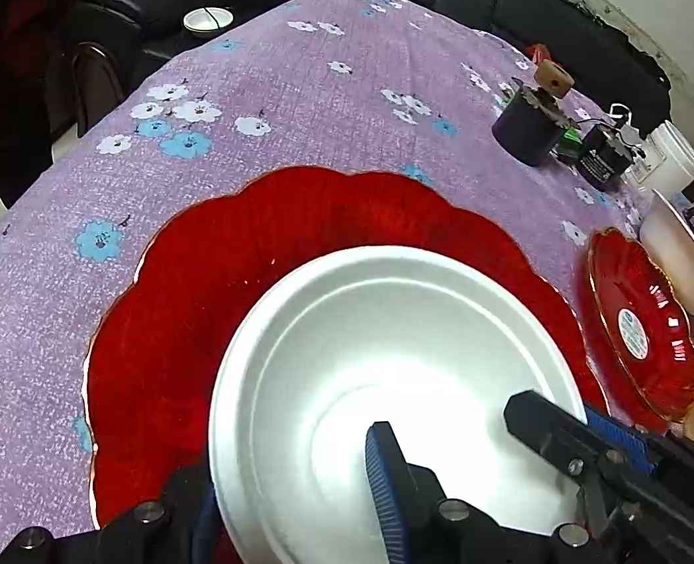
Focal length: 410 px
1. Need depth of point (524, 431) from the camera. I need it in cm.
12.9
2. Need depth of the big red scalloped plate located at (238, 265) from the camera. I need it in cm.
14.6
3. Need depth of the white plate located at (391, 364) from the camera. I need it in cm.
15.0
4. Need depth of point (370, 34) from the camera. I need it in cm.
38.3
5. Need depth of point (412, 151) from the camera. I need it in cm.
27.8
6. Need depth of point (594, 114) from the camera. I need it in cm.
52.5
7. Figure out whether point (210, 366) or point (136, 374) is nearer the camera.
point (136, 374)
